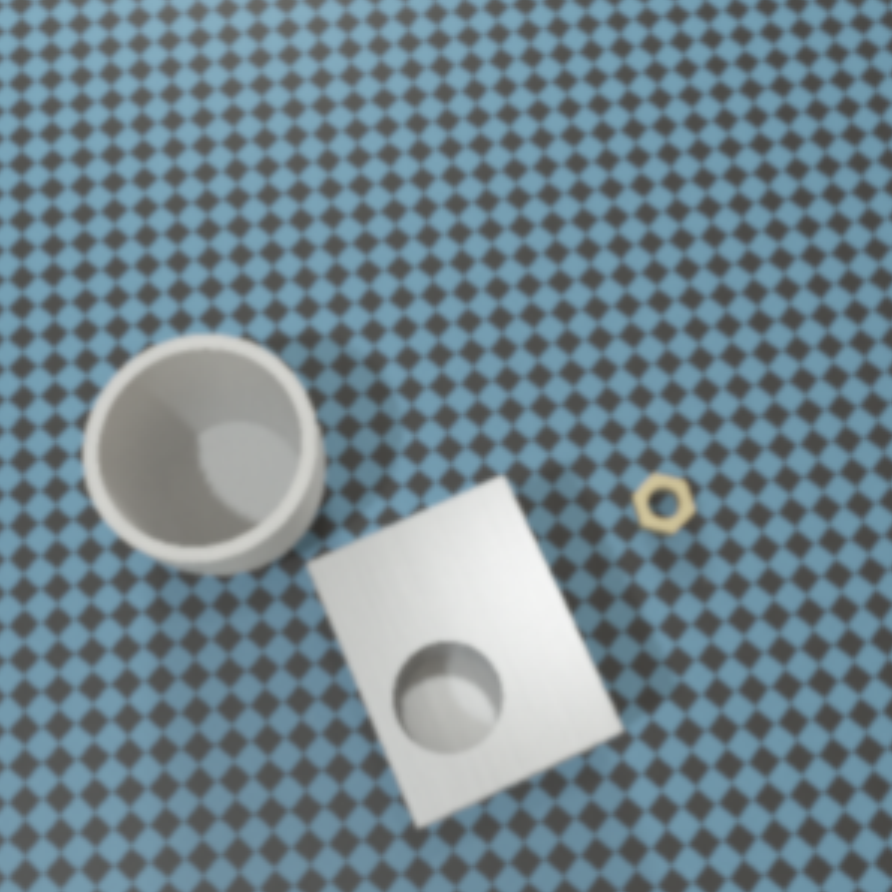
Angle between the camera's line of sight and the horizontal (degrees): 76
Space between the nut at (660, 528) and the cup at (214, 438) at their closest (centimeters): 11.0
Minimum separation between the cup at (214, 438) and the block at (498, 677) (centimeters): 1.4
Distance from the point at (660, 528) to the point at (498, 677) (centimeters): 8.6
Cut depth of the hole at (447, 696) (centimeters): 4.4
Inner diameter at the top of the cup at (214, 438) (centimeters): 6.6
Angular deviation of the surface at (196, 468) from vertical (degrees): 89
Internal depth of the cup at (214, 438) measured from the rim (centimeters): 6.3
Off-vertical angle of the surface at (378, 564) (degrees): 90
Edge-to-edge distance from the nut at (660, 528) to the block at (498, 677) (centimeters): 4.3
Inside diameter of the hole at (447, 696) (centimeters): 3.4
